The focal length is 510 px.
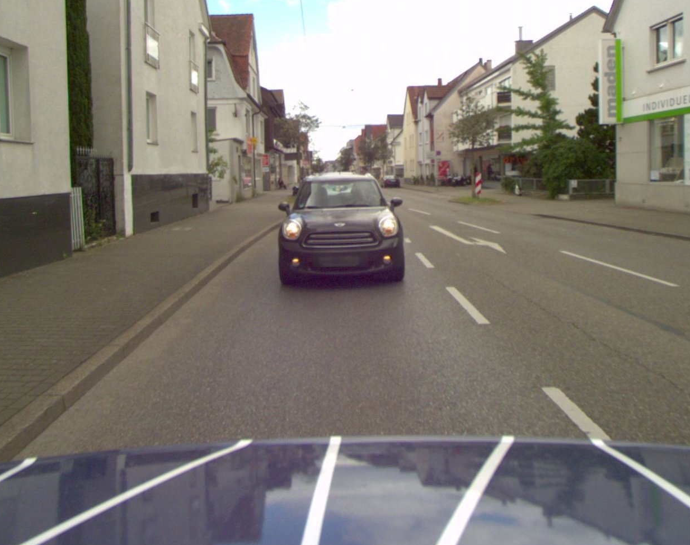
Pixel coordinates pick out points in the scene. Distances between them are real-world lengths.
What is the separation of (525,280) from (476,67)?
46.2 meters

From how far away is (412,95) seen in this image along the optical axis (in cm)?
6015

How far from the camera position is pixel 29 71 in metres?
7.45

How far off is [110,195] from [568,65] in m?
33.8

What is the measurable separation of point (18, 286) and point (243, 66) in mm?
25835

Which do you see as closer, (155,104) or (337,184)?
(337,184)

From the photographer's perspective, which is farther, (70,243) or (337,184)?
(70,243)

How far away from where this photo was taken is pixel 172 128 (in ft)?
49.1

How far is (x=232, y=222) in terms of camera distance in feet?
55.1

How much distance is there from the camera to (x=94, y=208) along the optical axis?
10.7 m

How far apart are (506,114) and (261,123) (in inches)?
729

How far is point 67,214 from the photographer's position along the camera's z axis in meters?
9.24

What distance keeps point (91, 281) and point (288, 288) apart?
3180 mm

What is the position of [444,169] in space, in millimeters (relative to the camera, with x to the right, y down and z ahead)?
(9786, -10252, 49600)

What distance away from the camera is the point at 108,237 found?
38.4ft

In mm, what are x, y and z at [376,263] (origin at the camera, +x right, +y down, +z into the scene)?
(413, -143, 6942)

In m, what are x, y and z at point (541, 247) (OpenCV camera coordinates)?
(4.19, -0.58, 11.03)

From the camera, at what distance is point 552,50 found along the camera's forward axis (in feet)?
112

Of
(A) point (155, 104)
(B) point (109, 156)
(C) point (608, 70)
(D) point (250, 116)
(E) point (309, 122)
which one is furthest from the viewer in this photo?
(D) point (250, 116)

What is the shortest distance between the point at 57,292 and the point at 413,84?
6041 cm

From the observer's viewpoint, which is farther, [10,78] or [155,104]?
[155,104]

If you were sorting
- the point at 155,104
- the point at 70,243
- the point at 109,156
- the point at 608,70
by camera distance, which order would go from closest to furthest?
1. the point at 70,243
2. the point at 109,156
3. the point at 155,104
4. the point at 608,70

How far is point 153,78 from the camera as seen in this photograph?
13.2 meters
